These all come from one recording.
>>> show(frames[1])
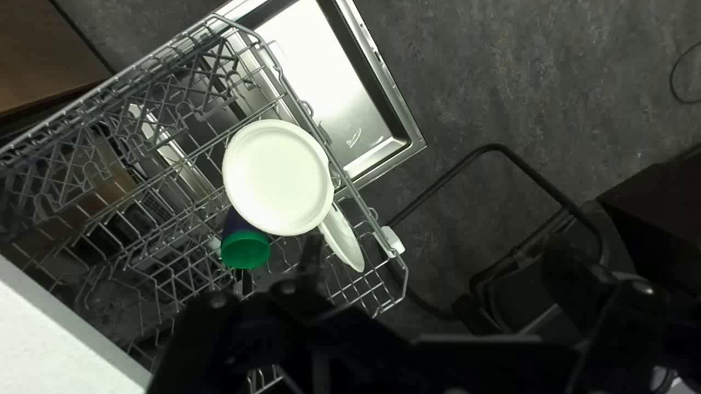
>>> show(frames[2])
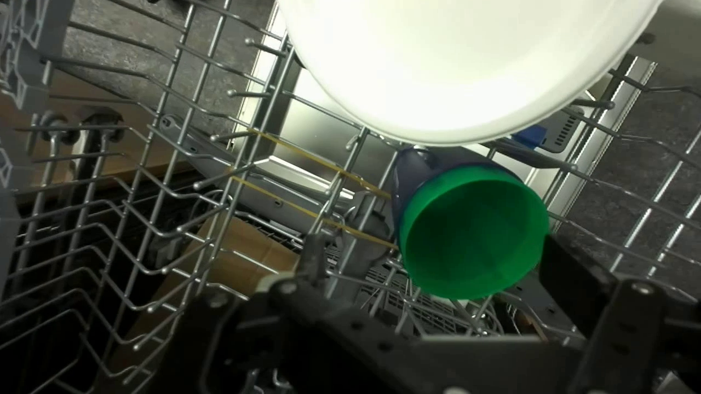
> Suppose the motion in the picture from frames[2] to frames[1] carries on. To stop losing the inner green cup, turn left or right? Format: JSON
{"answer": "left"}
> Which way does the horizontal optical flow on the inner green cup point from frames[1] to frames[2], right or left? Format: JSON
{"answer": "right"}
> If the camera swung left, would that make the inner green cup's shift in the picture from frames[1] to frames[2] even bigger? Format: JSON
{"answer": "yes"}
